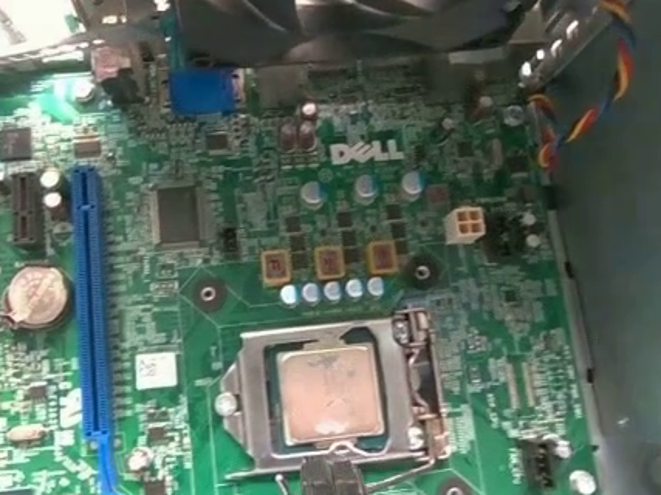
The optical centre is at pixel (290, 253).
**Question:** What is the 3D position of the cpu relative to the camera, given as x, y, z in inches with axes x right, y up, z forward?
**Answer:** (0.5, -1.8, 7.8)

